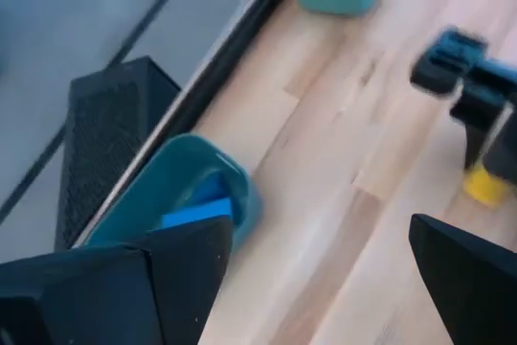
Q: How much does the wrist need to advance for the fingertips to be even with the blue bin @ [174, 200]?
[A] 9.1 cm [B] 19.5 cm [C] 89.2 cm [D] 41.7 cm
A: [B]
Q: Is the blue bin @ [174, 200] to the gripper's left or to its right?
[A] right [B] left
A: [B]
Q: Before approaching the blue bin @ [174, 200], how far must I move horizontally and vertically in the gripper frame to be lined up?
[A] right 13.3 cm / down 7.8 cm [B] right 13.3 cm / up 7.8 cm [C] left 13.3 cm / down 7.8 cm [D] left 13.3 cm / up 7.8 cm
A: [C]
